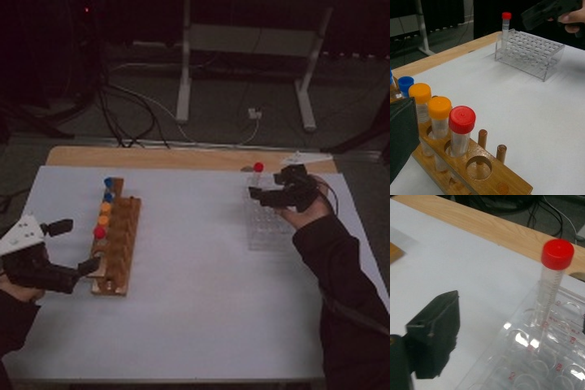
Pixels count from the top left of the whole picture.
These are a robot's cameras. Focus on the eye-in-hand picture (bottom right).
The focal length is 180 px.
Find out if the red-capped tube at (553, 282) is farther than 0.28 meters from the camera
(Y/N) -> N.
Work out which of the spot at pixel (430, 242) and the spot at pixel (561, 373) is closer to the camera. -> spot at pixel (561, 373)
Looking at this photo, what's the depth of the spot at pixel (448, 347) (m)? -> 0.081
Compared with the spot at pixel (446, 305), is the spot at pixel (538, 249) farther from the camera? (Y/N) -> Y.
